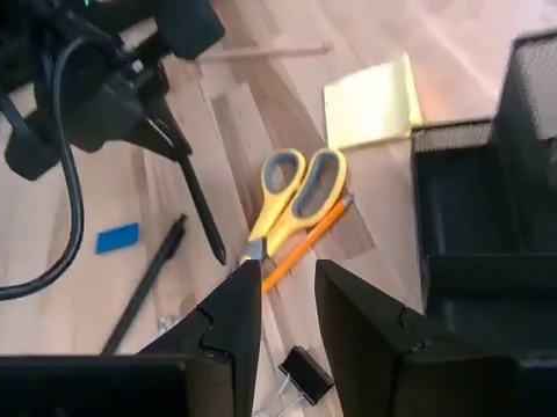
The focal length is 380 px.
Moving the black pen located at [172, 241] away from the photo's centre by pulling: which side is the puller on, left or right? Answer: left
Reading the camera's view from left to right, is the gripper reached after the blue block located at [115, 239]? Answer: yes
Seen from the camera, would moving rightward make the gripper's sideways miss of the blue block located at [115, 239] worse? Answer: yes
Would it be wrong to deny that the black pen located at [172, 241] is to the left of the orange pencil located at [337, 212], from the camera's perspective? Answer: yes
